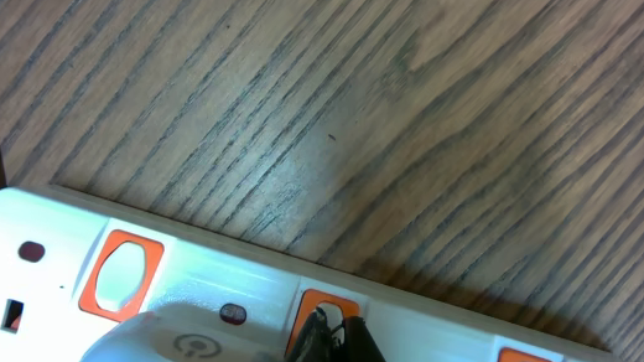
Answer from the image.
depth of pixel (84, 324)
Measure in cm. 10.2 cm.
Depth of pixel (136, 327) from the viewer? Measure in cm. 8.4 cm.
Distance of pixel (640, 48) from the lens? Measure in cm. 11.7 cm.
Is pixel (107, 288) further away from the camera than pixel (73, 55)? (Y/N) N.
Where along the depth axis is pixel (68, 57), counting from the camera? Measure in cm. 13.1 cm.
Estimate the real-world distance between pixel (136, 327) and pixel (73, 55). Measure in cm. 9.3 cm.
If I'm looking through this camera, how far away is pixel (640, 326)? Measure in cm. 11.8 cm.
